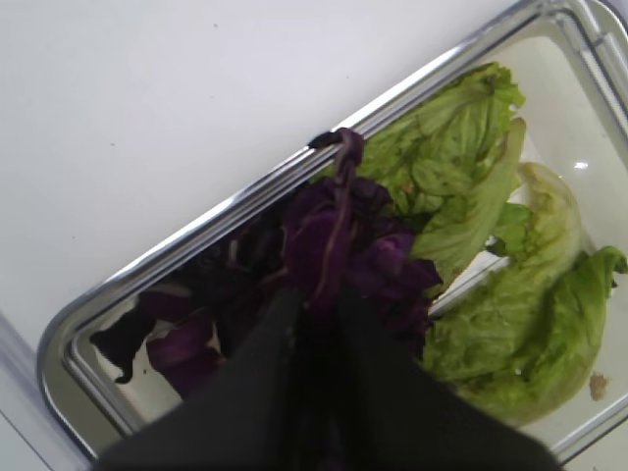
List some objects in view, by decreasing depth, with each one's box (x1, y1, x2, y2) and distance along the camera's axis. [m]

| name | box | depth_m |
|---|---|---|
| green lettuce leaf | [487, 203, 531, 257] | 0.201 |
| green lettuce leaf | [423, 163, 582, 382] | 0.194 |
| clear plastic container | [40, 0, 628, 461] | 0.189 |
| green lettuce leaf | [412, 119, 525, 291] | 0.184 |
| green lettuce leaf | [459, 247, 628, 426] | 0.182 |
| green lettuce leaf | [358, 63, 524, 215] | 0.181 |

